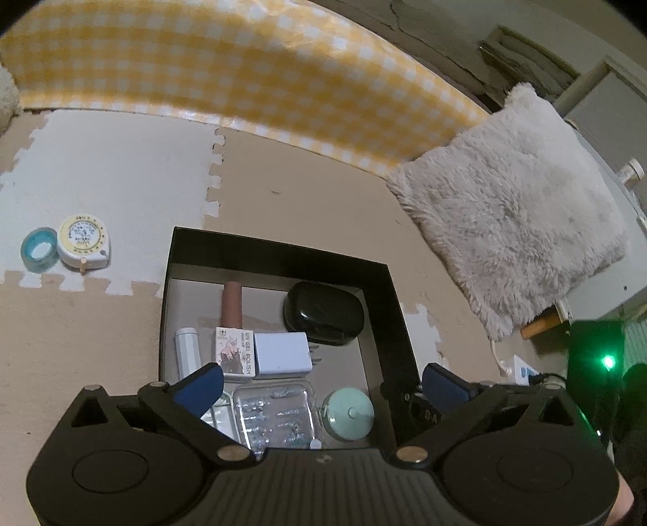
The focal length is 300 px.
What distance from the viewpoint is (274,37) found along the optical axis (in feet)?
0.87

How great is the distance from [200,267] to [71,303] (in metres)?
0.12

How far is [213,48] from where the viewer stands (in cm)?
26.3

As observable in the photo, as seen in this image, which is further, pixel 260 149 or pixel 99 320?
pixel 260 149

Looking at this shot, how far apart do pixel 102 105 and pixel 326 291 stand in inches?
17.04

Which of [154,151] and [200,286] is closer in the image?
[200,286]

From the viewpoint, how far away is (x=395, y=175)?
525mm

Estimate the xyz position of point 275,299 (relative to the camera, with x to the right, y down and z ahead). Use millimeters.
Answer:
(-46, 5, 290)

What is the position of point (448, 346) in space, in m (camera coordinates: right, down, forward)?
(0.176, 0.073, 0.394)

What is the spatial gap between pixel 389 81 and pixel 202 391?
1.453 ft

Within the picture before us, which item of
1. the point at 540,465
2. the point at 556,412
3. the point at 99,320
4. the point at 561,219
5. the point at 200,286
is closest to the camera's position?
the point at 540,465

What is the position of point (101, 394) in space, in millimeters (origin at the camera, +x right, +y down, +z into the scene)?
(-74, 33, 77)

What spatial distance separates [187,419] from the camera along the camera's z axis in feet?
0.24

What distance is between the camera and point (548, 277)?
0.39m

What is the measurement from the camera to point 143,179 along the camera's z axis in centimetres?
28.2

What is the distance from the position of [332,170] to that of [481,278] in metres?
0.30

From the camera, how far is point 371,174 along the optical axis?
0.53 meters

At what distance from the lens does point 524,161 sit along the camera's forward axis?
1.207 feet

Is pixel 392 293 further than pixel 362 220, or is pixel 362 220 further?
pixel 362 220

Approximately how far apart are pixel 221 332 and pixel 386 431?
0.17m

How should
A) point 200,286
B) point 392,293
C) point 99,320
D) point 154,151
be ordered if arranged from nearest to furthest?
point 99,320
point 200,286
point 392,293
point 154,151

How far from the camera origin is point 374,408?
0.908 ft

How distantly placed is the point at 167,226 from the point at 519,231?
0.48 metres
